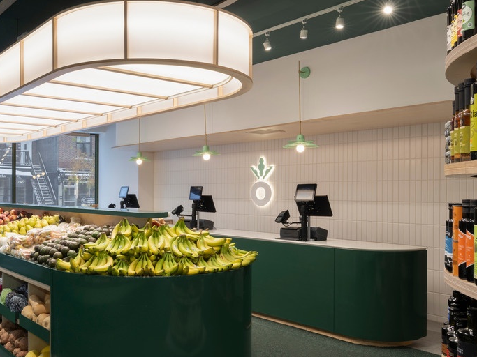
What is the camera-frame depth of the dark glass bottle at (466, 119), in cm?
174.4
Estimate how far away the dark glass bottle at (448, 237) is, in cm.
195.7
